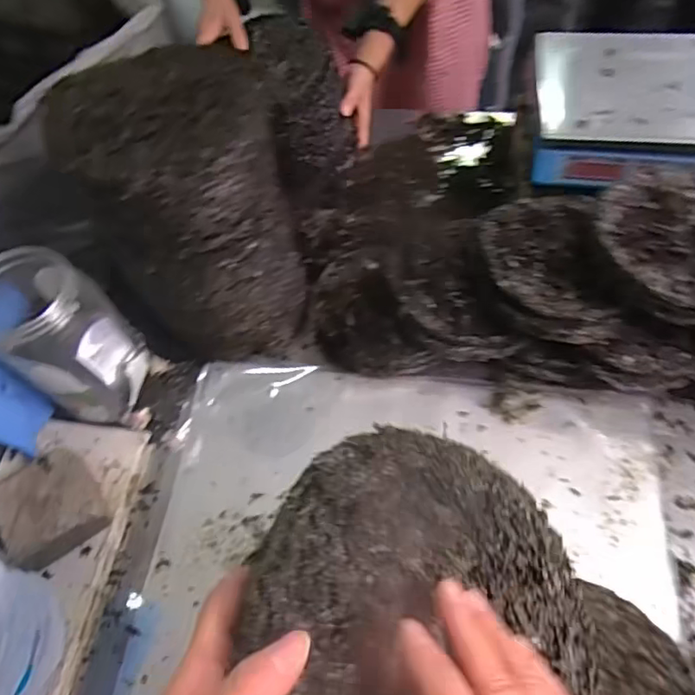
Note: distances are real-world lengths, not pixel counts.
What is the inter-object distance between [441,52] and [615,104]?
46.0 centimetres

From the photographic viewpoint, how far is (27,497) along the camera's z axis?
2.037 feet

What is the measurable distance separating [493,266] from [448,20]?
648 millimetres

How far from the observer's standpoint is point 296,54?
0.749 metres

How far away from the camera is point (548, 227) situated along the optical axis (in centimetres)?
64.8

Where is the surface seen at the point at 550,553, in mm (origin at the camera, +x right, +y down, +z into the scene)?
(118, 120, 326)

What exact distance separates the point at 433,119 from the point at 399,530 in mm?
892

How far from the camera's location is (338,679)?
0.247 m

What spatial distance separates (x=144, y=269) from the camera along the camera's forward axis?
0.567 m

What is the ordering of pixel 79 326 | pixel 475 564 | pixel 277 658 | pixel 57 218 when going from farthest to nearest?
pixel 57 218 > pixel 79 326 > pixel 475 564 > pixel 277 658

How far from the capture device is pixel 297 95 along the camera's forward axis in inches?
28.20

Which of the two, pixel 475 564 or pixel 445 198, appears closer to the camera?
pixel 475 564

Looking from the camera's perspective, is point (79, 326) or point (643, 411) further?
point (643, 411)

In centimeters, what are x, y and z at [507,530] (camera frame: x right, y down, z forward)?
(9.4, 10.7, 32.6)

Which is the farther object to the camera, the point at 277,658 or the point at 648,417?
the point at 648,417

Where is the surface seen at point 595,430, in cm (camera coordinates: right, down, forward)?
(30.2, 10.2, 68.0)

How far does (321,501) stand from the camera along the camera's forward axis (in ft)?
0.894

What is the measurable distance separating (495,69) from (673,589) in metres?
1.476

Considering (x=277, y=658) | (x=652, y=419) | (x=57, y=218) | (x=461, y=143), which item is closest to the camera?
(x=277, y=658)

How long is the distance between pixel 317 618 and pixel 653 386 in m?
0.555

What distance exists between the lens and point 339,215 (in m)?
0.876

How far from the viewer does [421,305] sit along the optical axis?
0.672 meters

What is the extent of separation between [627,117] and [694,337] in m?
0.298
